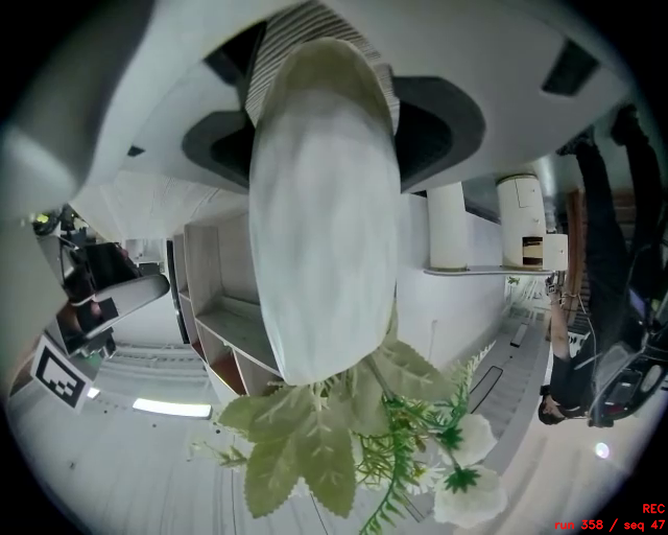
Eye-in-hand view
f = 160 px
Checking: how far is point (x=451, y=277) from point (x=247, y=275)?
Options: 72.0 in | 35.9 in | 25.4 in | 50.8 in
72.0 in
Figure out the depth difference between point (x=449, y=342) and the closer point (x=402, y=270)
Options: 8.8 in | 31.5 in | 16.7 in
16.7 in
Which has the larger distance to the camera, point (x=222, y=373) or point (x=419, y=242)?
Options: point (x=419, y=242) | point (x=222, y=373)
point (x=419, y=242)
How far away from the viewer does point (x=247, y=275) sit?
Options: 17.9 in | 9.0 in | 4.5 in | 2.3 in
17.9 in
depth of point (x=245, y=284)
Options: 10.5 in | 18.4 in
18.4 in
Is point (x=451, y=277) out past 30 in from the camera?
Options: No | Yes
Yes
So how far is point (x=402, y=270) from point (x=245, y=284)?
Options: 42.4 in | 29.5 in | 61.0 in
42.4 in
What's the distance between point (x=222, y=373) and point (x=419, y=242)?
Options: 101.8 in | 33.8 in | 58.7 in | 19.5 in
58.7 in
